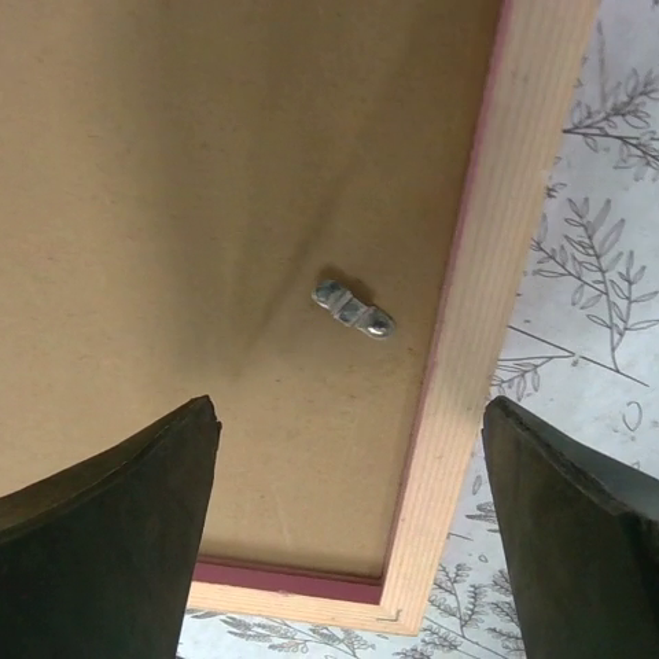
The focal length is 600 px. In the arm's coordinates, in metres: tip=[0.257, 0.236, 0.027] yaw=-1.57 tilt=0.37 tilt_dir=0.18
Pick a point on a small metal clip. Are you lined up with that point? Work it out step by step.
Small metal clip: pixel (356, 315)
Going straight down, the gripper lands at: (354, 364)
Error right in the image: about 0.001 m
Error up in the image: about 0.017 m
Image right, in the arm's axes = (cos(yaw), sin(yaw)) = (cos(-1.57), sin(-1.57)) = (0.001, -1.000)
Image up, in the arm's axes = (-sin(yaw), cos(yaw)) = (1.000, 0.001)
Move = error right * image right + error up * image up = 0.001 * (0.001, -1.000) + 0.017 * (1.000, 0.001) = (0.017, -0.001) m
Target = tip + move = (0.257, 0.236) + (0.017, -0.001) = (0.274, 0.235) m
Length of the move = sqrt(0.017^2 + (-0.001)^2) = 0.017 m
Lined up (within 0.02 m)? 0.017 < 0.02, so yes
